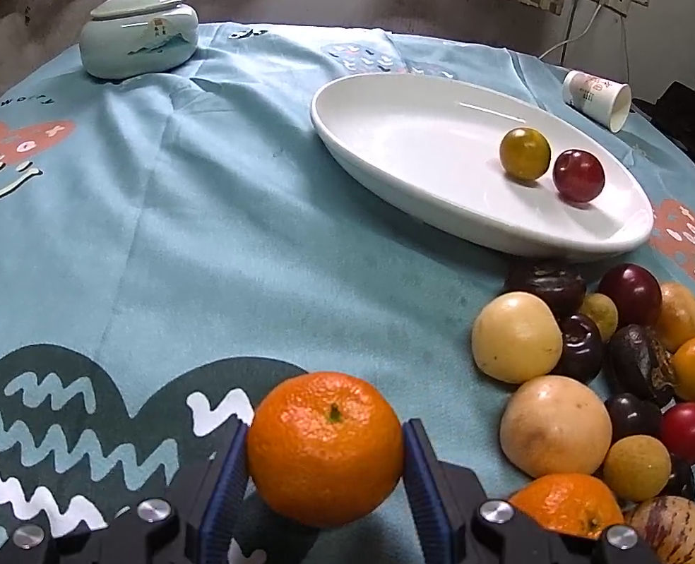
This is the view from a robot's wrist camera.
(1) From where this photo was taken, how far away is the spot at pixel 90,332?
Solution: about 158 millimeters
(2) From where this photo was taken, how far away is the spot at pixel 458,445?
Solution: about 151 millimeters
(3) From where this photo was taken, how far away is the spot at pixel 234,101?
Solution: about 331 millimeters
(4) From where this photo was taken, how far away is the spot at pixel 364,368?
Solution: about 171 millimeters
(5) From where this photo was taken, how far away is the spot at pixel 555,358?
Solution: about 161 millimeters
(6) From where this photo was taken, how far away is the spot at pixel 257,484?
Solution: about 105 millimeters
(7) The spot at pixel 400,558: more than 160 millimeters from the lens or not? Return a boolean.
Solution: false
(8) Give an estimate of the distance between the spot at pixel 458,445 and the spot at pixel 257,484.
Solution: about 81 millimeters
